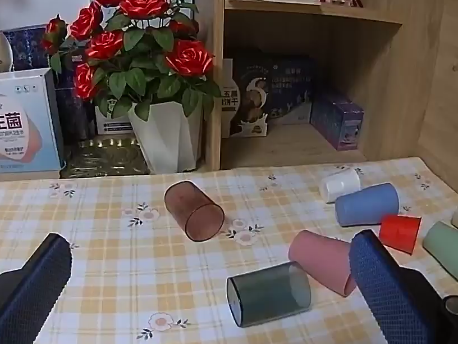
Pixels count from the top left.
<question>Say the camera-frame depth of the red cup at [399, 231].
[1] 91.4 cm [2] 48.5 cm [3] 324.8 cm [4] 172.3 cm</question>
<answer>[2] 48.5 cm</answer>
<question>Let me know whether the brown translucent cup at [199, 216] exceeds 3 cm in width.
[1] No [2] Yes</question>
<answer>[2] Yes</answer>
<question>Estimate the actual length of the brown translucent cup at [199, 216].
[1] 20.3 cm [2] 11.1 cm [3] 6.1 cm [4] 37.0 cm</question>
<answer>[2] 11.1 cm</answer>
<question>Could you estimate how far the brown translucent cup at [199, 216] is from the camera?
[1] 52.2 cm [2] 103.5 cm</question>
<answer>[1] 52.2 cm</answer>
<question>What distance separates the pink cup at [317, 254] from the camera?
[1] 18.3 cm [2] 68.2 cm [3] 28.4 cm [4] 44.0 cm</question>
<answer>[4] 44.0 cm</answer>
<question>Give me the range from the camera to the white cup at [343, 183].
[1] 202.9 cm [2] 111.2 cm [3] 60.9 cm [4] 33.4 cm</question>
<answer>[3] 60.9 cm</answer>
